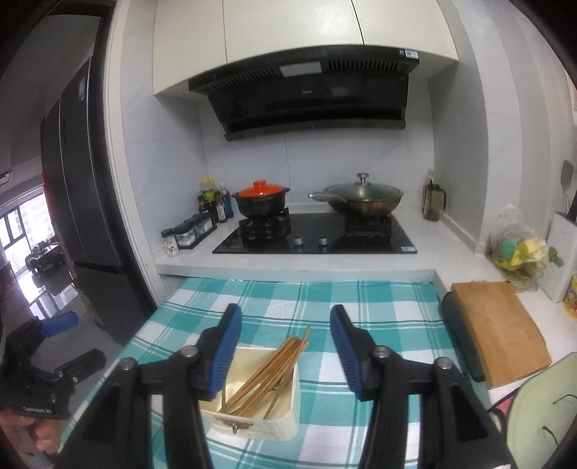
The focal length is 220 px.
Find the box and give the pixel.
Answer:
(285, 415)

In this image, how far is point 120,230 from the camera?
68.2cm

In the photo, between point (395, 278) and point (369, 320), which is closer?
point (369, 320)

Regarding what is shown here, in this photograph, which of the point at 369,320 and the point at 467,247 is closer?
the point at 369,320

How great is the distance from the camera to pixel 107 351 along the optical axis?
1238mm

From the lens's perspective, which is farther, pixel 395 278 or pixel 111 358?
pixel 111 358

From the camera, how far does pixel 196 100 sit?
0.965m

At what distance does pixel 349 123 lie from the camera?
0.858 metres

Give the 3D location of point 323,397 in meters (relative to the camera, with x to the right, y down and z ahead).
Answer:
(0.072, 0.274, 0.340)

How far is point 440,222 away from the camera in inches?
33.24

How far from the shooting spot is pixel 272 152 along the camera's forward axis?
1066 mm

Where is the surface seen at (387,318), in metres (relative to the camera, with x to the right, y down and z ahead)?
(0.259, 0.172, 0.494)

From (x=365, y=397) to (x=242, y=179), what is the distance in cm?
121.2

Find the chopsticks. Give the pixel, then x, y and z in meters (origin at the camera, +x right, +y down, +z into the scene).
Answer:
(278, 364), at (-0.009, 0.175, 0.305)

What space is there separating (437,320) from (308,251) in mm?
461

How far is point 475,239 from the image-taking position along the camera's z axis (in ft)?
1.897

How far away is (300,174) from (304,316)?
776 millimetres

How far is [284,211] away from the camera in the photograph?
38.39 inches

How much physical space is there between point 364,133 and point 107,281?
152.6 cm

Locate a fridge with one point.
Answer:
(83,217)
